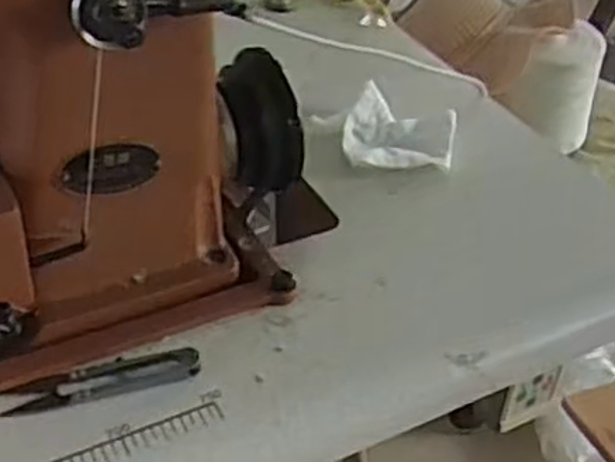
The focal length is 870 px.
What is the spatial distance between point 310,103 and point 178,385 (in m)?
0.31

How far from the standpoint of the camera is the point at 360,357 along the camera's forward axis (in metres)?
0.49

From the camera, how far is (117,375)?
462 millimetres

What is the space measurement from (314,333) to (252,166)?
115 mm

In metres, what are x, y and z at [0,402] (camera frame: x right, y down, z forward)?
(-0.157, 0.088, 0.451)

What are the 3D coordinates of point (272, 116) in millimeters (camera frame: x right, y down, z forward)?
(-21, -70, 531)

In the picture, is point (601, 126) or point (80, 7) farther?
point (601, 126)

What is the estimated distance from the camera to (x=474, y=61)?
1132 millimetres

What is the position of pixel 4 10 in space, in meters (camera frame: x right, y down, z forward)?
(-0.138, -0.100, 0.400)

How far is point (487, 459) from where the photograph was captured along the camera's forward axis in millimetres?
1309

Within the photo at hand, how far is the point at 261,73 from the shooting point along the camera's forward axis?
529mm

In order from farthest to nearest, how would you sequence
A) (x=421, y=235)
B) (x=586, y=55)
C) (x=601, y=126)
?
(x=601, y=126), (x=586, y=55), (x=421, y=235)

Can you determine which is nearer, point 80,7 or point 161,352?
point 80,7

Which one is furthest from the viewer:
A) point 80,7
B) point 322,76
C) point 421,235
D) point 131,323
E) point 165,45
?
point 322,76

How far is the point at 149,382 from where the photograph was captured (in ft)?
1.51

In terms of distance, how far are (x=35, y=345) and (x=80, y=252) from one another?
2.18 inches

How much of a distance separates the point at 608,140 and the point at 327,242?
31.83 inches

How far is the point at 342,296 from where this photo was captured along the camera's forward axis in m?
0.53

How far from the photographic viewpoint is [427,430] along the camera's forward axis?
1317 millimetres

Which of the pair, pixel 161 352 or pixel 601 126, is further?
pixel 601 126

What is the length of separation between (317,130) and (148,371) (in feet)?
0.87

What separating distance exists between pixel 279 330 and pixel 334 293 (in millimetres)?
47

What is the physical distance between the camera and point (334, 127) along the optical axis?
659 mm
